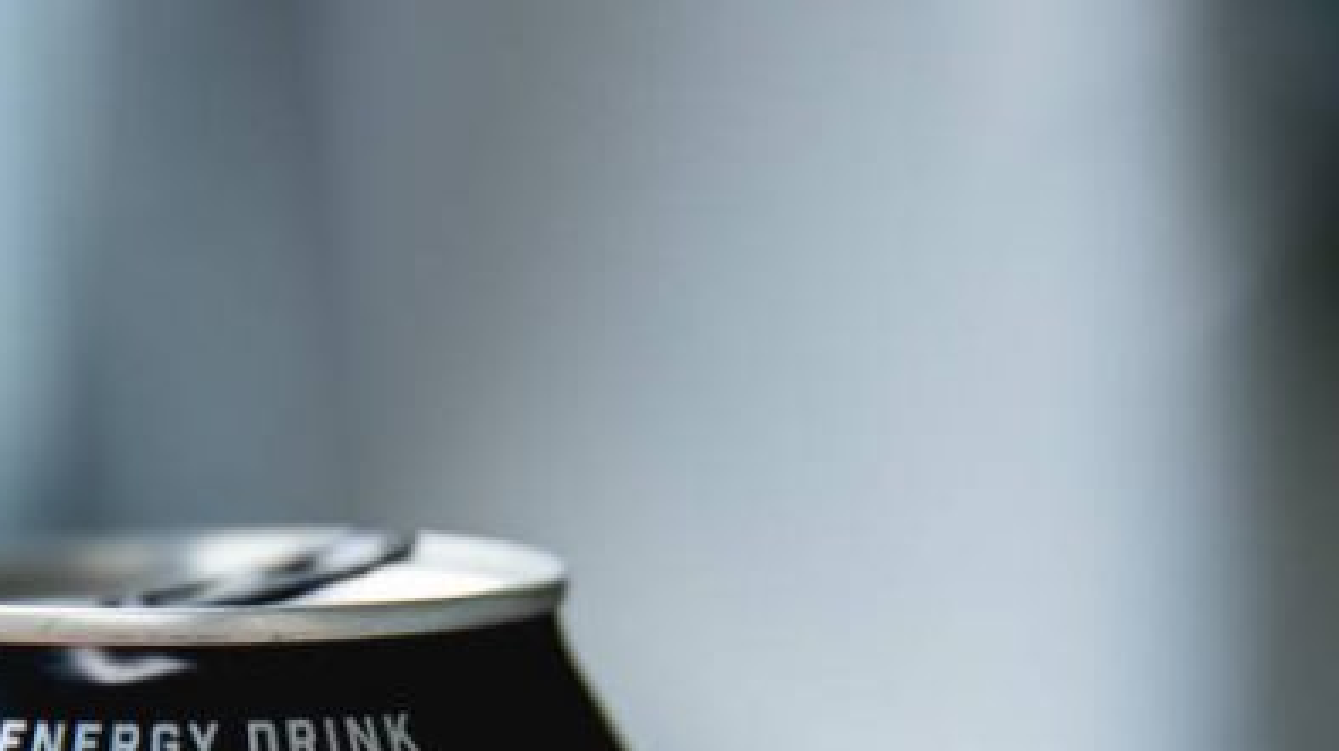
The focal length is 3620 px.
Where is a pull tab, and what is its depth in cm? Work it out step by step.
Pixel: (280, 575)
Endpoints: (113, 603), (412, 542)
Size in the image = sqrt((412 - 113)**2 + (603 - 542)**2) = 305 px
Physical size ~ 2.2 cm
Depth = focal length * physical size / size in the image = 3620 * 2.2 / 305 = 26.1 cm
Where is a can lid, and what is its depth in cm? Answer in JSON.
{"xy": [198, 589], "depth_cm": 26.8}
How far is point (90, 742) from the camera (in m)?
0.23
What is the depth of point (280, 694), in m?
0.23
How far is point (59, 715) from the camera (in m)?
0.23
